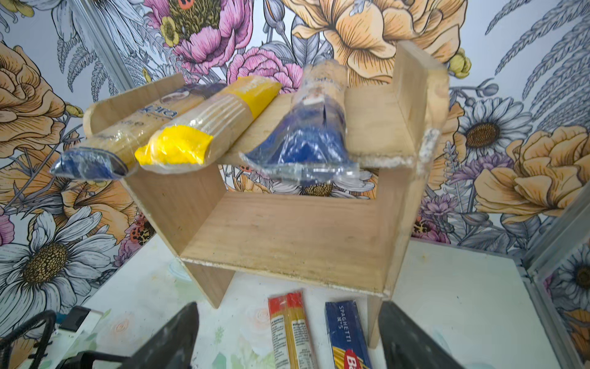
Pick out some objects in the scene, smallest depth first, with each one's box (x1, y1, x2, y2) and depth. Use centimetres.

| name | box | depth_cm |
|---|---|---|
| blue pasta bag | [241, 60, 359, 185] | 14.6 |
| yellow pasta bag | [135, 76, 282, 174] | 18.2 |
| wooden shelf | [217, 85, 417, 167] | 21.4 |
| wooden shelf | [180, 192, 389, 294] | 38.3 |
| blue spaghetti box | [326, 300, 372, 369] | 40.3 |
| red and yellow spaghetti package | [268, 291, 317, 369] | 42.6 |

